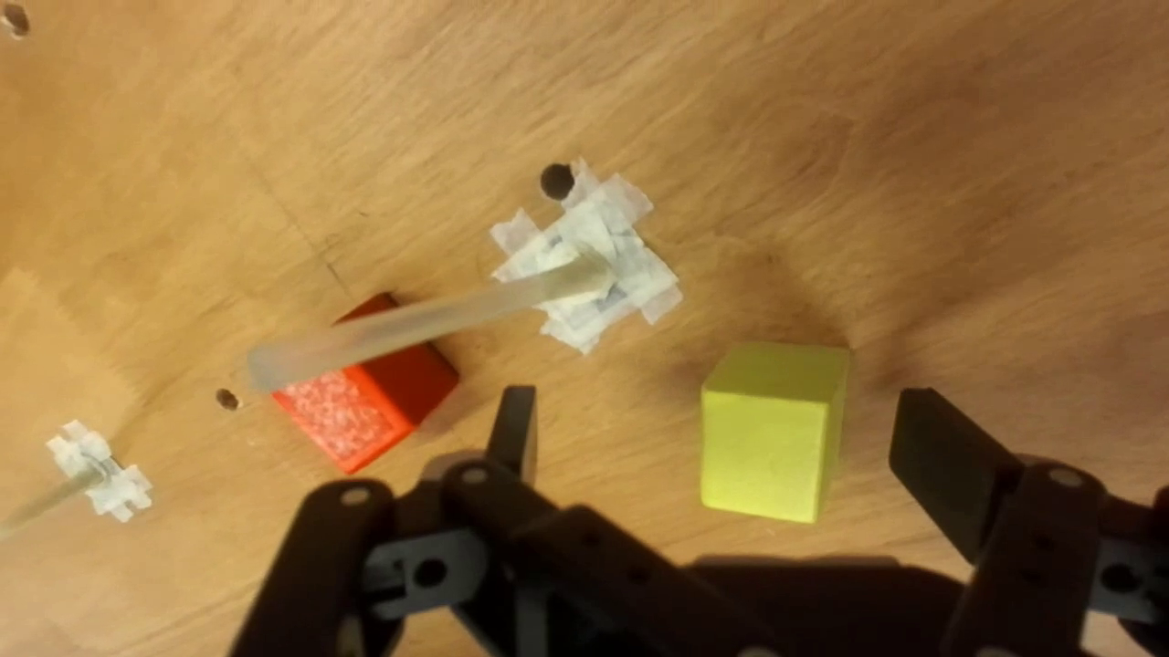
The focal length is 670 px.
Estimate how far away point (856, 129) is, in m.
0.146
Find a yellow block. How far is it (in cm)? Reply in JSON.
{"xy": [767, 443], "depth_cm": 15.2}
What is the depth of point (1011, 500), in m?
0.104
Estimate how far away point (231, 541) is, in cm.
28.8
